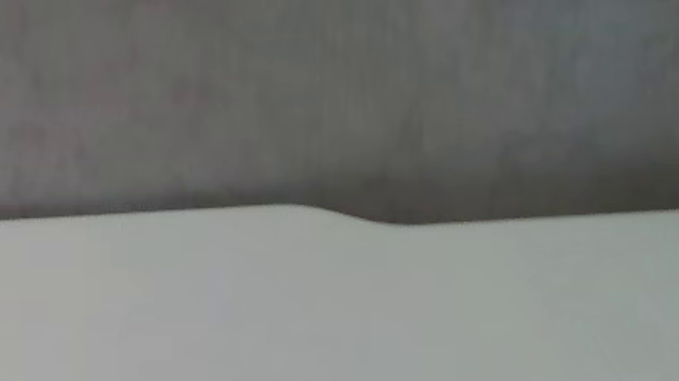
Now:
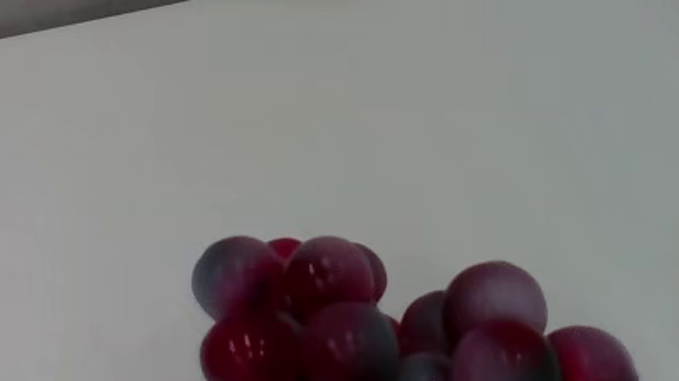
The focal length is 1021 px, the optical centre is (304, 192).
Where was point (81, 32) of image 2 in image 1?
[169, 221]
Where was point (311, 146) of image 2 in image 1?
[368, 368]
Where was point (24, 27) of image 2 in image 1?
[117, 206]
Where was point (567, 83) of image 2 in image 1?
[599, 346]
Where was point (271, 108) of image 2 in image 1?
[334, 324]
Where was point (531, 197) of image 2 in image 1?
out of view
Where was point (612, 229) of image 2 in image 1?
out of view
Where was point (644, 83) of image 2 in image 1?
[667, 358]
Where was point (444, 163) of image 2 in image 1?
out of view
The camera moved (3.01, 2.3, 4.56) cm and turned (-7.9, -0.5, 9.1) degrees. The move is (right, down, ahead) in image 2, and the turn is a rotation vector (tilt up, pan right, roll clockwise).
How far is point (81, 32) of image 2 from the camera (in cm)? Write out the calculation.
Match in image 1: (169, 221)
Lens distortion: small
Corrected for the turn = (169, 221) rotated by (7.9, 0.5, -9.1) degrees = (173, 101)
Disparity in x = 173 − 81 = 92 px
Pixels from centre = 173 − 304 = -131 px
Depth = (focal length × move right − pixels from centre × move ahead) ÷ disparity = (1021 × 3.01 − (-131) × 4.56) ÷ 92 = (3073.21 − (-597.36)) ÷ 92 = 3670.57 ÷ 92 = 39.9 cm
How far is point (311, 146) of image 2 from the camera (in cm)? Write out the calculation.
Match in image 1: (368, 368)
Lens distortion: small
Corrected for the turn = (368, 368) rotated by (7.9, 0.5, -9.1) degrees = (392, 213)
Disparity in x = 392 − 311 = 81 px
Pixels from centre = 392 − 304 = 88 px
Depth = (focal length × move right − pixels from centre × move ahead) ÷ disparity = (1021 × 3.01 − 88 × 4.56) ÷ 81 = (3073.21 − 401.28) ÷ 81 = 2671.93 ÷ 81 = 33.0 cm
